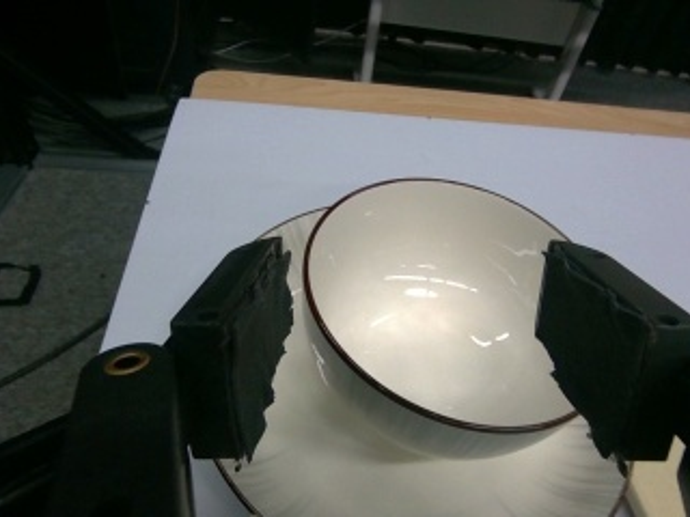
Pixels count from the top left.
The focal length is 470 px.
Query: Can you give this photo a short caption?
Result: Robot gripper around a dark-rimmed bowl
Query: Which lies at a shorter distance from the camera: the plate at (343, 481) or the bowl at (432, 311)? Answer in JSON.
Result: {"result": "plate"}
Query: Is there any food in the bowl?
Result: No, it's empty.
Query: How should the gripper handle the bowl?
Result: Grip it gently and keep it steady, since it looks breakable.
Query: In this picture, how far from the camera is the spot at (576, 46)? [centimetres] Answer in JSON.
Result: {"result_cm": 162.1}
